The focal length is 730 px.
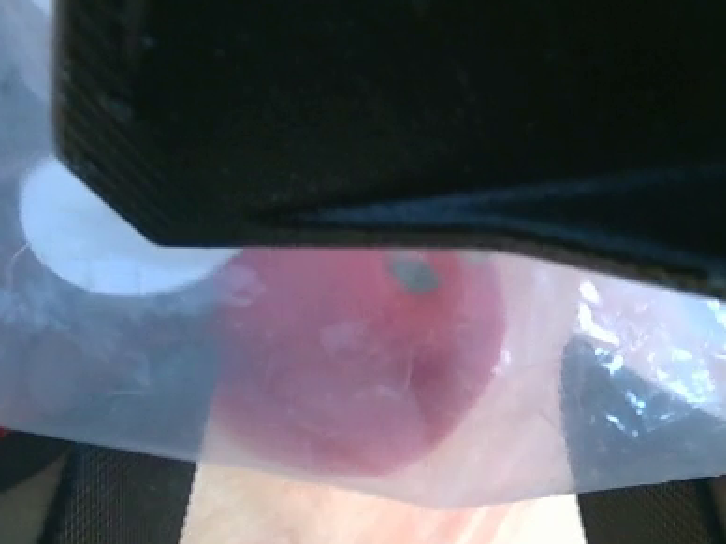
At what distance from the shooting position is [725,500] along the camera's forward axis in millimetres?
76

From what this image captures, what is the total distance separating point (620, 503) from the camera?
111 mm

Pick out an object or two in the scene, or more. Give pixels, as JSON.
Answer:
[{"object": "round red fruit", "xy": [350, 352]}]

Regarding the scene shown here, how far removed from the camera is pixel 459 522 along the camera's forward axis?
234 millimetres

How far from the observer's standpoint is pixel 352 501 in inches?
8.80

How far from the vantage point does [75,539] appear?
8.8 cm

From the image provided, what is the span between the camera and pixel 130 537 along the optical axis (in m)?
0.106

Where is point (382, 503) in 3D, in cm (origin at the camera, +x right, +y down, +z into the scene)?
(0.6, 7.2, 22.6)

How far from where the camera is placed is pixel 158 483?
118 millimetres

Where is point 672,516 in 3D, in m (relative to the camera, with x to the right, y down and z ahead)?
(0.039, 0.031, 0.091)

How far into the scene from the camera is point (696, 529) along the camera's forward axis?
3.29 inches
